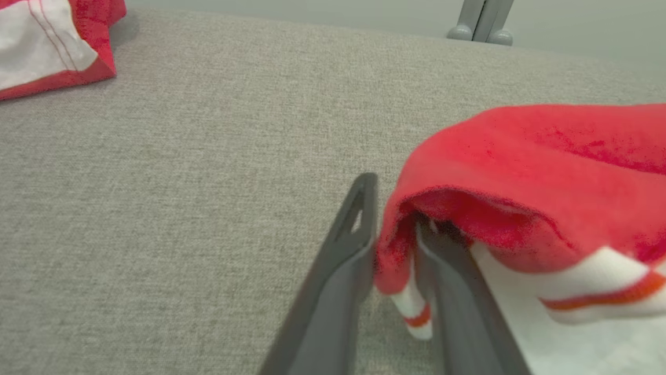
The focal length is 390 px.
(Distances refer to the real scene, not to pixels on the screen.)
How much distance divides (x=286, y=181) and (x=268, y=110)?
5.1cm

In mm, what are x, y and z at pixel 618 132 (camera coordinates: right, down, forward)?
(102, -20, 124)

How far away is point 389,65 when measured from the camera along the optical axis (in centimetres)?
24.5

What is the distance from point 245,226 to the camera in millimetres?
158

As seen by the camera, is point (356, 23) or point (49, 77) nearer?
point (49, 77)

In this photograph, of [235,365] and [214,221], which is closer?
[235,365]

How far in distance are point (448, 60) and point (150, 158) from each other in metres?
0.197

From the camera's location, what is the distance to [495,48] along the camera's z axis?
0.280 meters

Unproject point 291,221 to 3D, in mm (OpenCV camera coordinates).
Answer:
(-16, 13, 160)

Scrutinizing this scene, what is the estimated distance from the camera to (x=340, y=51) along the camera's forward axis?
0.833 feet

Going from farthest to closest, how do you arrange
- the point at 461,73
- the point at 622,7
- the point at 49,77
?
the point at 622,7 > the point at 461,73 > the point at 49,77

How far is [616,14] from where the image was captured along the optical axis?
52.0cm

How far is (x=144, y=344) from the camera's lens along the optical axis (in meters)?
0.130

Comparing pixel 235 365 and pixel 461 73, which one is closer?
pixel 235 365

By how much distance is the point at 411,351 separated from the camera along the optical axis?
0.129 metres

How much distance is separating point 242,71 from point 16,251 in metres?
0.135

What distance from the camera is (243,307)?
138 millimetres

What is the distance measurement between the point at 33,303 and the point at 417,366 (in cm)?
12.9

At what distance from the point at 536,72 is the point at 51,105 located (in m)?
0.291

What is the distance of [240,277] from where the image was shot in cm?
14.4

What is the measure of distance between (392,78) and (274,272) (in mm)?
146

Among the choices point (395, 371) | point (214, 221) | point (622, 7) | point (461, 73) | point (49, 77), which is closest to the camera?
point (395, 371)

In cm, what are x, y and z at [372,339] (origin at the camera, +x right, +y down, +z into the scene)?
(1.4, 5.1, 13.1)
